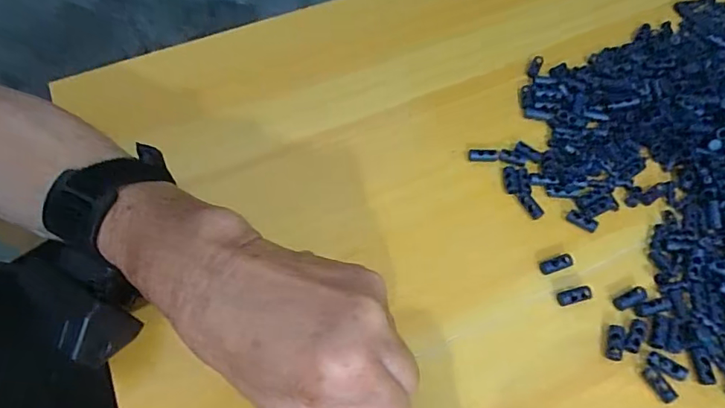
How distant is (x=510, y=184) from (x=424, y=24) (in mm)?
162

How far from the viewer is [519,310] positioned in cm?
28.2

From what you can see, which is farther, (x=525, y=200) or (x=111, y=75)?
(x=111, y=75)

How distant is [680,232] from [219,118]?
31.7cm

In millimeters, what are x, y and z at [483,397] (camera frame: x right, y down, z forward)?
(62, 99, 254)

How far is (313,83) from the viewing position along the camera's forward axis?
389 mm

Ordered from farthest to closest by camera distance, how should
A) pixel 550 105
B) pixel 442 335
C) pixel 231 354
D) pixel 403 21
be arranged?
pixel 403 21 > pixel 550 105 > pixel 442 335 > pixel 231 354

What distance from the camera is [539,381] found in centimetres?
26.0

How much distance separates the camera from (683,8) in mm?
420

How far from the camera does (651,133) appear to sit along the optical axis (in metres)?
0.337

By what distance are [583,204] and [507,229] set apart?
0.170ft

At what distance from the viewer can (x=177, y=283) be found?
0.675 feet

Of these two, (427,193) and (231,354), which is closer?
(231,354)

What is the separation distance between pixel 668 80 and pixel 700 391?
0.215 m

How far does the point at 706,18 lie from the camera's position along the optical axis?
16.07 inches

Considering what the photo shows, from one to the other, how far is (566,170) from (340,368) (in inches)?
8.56

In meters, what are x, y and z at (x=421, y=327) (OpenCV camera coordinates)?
(0.033, 0.068, 0.274)

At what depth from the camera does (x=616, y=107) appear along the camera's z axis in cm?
34.7

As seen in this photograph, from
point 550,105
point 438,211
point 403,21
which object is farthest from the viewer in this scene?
point 403,21

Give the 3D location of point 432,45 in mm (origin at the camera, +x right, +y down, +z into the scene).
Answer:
(56, -126, 394)

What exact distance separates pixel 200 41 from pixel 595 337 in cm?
34.9

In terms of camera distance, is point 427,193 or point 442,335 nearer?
point 442,335

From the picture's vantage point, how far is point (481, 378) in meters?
0.259
